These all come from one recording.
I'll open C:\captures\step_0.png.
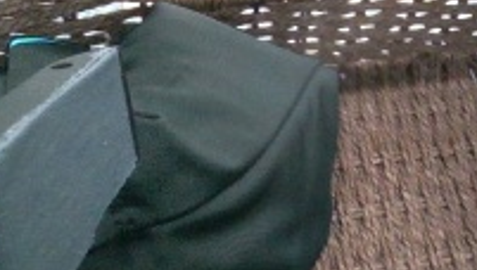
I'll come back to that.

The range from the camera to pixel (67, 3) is 8 inches.
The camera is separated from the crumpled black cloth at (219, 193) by 6 inches.
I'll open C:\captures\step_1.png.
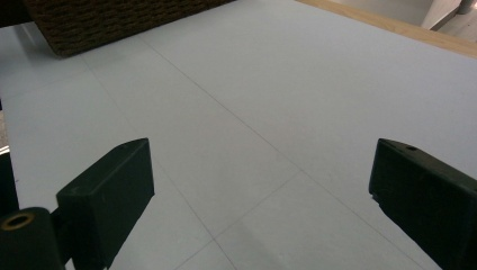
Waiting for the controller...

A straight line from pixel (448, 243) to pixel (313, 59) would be 12 inches long.
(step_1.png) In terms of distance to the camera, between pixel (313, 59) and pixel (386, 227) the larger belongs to pixel (313, 59).
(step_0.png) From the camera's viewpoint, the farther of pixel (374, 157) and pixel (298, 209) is pixel (374, 157).
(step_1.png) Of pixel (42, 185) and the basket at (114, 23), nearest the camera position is pixel (42, 185).
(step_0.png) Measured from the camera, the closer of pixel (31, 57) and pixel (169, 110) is pixel (169, 110).
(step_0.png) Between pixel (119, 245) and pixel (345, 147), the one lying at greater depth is pixel (345, 147).
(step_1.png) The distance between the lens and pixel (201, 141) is 10 inches.
